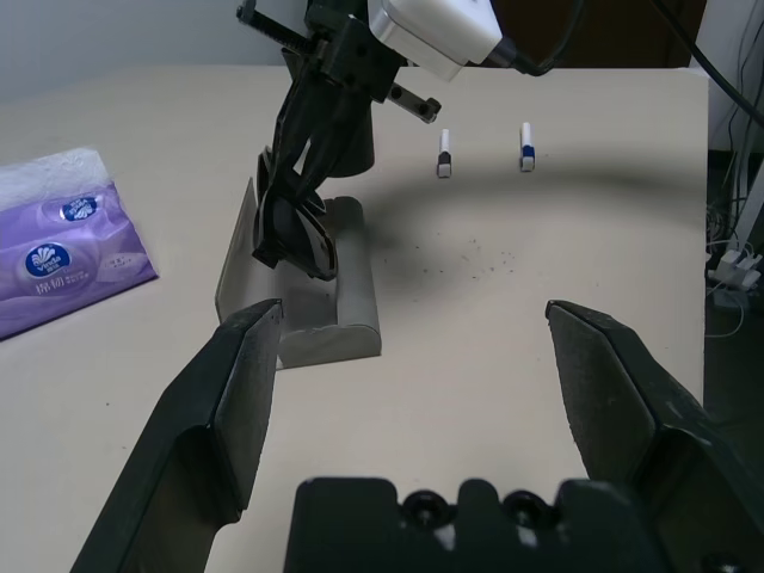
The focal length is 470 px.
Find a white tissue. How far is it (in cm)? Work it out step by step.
Position in the image: (67, 173)
Edges: (46, 157), (56, 197)
Span in pixels = √((56 - 46)² + (197 - 157)²) = 41 px
Real span ≈ 2.9 cm
Depth = focal length · real span / span in pixels = 470 · 2.9 / 41 = 33.2 cm
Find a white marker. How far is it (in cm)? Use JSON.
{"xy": [444, 160], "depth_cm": 44.5}
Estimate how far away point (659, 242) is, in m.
0.315
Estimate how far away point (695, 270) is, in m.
0.286
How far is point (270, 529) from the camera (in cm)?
19.3
